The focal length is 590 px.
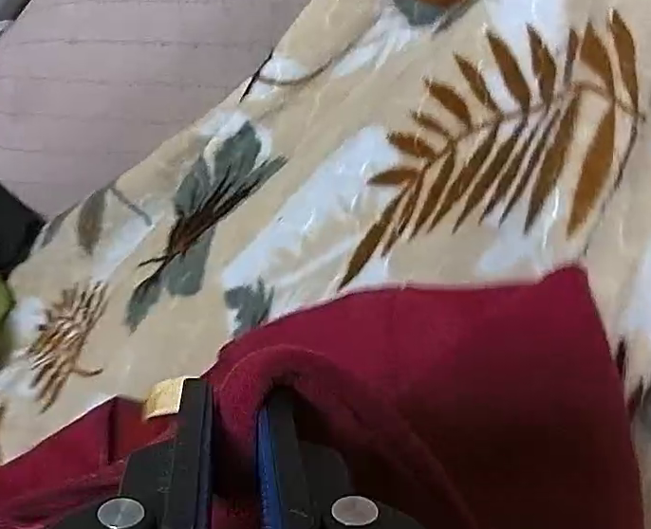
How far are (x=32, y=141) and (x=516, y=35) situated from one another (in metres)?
0.411

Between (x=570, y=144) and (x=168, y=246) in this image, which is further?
(x=168, y=246)

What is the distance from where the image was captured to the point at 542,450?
141mm

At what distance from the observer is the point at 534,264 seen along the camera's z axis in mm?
203

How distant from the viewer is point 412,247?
10.14 inches

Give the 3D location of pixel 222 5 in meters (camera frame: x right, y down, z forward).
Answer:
(-0.069, -0.188, 0.391)

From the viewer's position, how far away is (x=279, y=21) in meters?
0.390

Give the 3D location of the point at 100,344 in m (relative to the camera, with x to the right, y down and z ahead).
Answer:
(-0.158, 0.058, 0.393)

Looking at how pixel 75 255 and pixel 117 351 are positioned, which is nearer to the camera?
pixel 117 351

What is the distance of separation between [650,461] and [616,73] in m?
0.148

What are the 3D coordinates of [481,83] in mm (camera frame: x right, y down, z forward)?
(79, -87, 272)

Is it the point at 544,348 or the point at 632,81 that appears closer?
the point at 544,348

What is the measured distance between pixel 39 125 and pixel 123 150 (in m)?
0.088

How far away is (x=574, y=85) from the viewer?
0.734 ft

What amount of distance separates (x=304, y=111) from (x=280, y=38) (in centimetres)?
6.8

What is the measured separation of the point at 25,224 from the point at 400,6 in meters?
0.382

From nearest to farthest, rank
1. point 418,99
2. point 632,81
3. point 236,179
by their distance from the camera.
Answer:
point 632,81, point 418,99, point 236,179

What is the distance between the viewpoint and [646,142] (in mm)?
186

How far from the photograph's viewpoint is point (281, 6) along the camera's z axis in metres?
0.385

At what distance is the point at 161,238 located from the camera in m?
0.440

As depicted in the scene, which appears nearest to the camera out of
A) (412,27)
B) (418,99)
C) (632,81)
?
(632,81)

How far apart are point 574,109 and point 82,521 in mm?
222

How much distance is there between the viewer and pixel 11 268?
1.737ft
